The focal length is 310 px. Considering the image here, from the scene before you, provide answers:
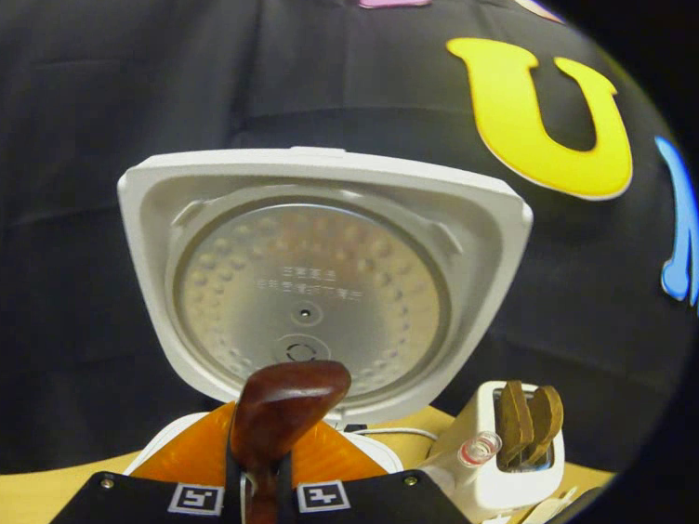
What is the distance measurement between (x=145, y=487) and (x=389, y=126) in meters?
0.596

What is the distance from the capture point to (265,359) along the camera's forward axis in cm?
19.3

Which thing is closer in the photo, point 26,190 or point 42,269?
point 26,190

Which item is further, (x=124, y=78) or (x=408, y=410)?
(x=124, y=78)

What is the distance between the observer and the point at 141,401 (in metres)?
0.723

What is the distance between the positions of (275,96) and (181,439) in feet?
2.290

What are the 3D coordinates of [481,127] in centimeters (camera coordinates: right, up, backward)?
(23.5, 24.2, -40.7)

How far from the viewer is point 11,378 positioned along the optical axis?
329mm

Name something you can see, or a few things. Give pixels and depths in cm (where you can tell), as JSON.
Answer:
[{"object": "white rice cooker", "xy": [309, 283]}, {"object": "white chopstick holder", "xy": [514, 469]}, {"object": "dark wooden spoon", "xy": [286, 409], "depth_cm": 7.3}]

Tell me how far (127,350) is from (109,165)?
63.0 centimetres

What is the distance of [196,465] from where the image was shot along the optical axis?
6.7 centimetres

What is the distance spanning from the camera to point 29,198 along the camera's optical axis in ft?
1.155

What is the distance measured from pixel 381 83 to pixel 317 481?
624 mm

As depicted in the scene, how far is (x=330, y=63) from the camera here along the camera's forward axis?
19.87 inches

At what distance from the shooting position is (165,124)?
1.812 feet

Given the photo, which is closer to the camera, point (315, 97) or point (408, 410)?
point (408, 410)

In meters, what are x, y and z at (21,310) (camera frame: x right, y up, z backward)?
(-0.788, -0.129, -0.382)

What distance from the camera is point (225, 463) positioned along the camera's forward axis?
73mm
